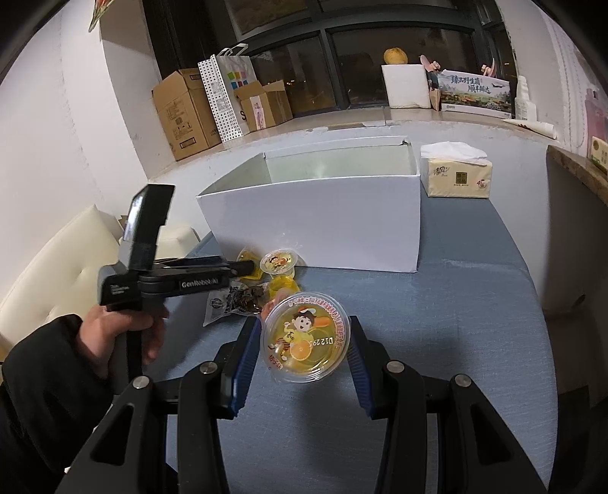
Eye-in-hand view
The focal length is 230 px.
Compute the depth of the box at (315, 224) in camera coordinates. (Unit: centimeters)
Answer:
approx. 25.9 centimeters
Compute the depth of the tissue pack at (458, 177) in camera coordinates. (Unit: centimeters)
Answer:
approx. 32.8 centimeters
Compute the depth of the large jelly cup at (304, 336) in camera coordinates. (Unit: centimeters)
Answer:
approx. 11.0 centimeters
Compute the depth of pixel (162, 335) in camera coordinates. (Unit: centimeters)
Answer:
approx. 20.5 centimeters
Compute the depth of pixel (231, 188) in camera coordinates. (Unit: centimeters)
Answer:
approx. 36.8 centimeters
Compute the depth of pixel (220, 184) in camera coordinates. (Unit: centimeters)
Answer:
approx. 34.2 centimeters
